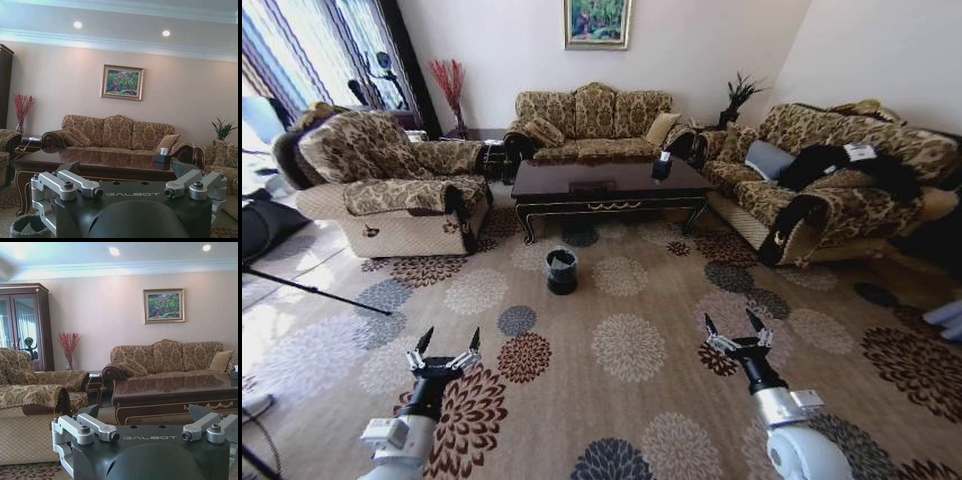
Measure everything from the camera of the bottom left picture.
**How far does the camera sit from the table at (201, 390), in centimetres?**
~166.7cm

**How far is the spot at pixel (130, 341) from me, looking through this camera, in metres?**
~3.762m

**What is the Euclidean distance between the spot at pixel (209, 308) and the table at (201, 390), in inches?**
~101.4in

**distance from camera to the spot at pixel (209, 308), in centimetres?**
~366.0cm

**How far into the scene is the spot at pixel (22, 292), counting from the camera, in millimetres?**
~3332mm

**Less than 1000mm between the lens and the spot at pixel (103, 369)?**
no

